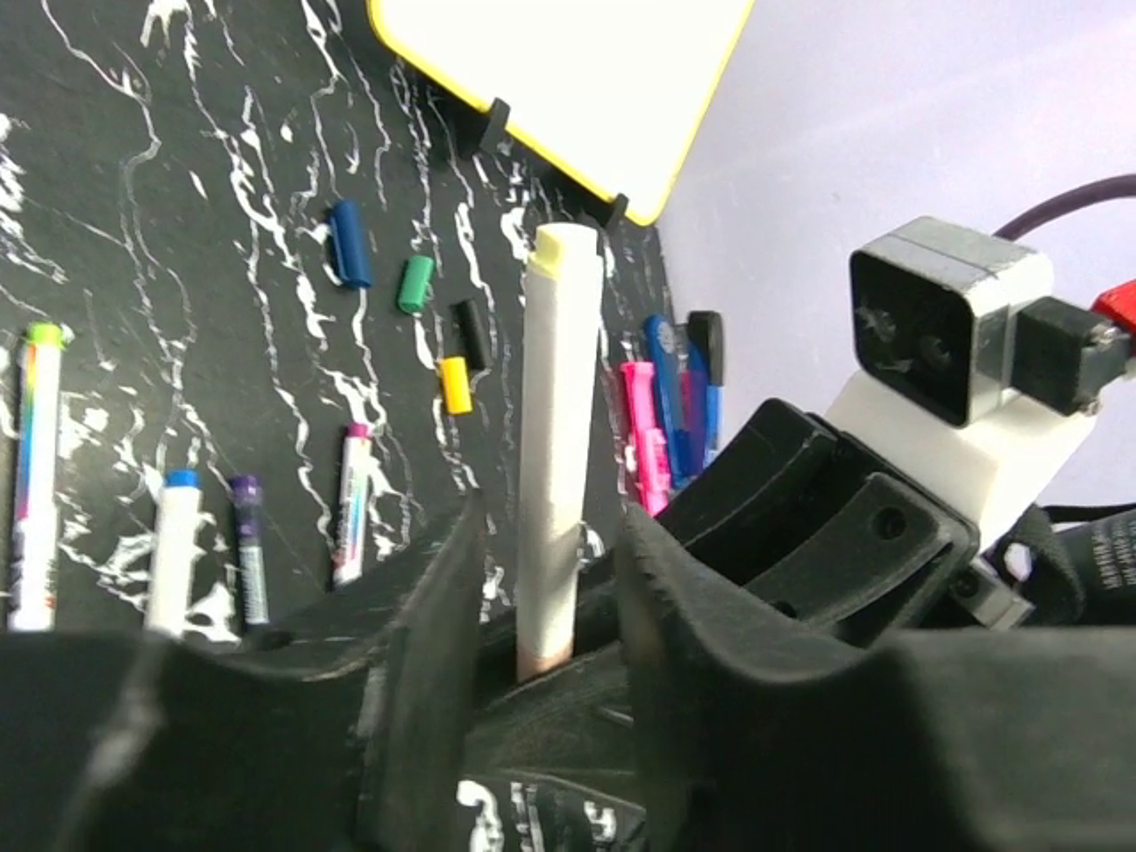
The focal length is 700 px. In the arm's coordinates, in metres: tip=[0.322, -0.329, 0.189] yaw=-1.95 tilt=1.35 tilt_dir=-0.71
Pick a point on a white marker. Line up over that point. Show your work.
White marker: pixel (560, 446)
Going straight down, the gripper lands at: (147, 565)
Gap right in the picture ≈ -0.018 m (measured parallel to the ground, though from here the point appears right of the landing spot)
Gap up in the picture ≈ 0.009 m
Picture right, in the arm's axes = (cos(yaw), sin(yaw)) = (cos(-1.95), sin(-1.95)) = (-0.370, -0.929)
Picture up, in the arm's axes = (-sin(yaw), cos(yaw)) = (0.929, -0.370)
Move = gap right × picture right + gap up × picture up = -0.018 × (-0.370, -0.929) + 0.009 × (0.929, -0.370) = (0.015, 0.013) m
Goal = tip + move = (0.322, -0.329) + (0.015, 0.013) = (0.337, -0.316) m
Distance to move = √(0.015² + 0.013²) = 0.01985 m
Lined up before the move (within 0.02 m)? 0.01985 < 0.02, so yes
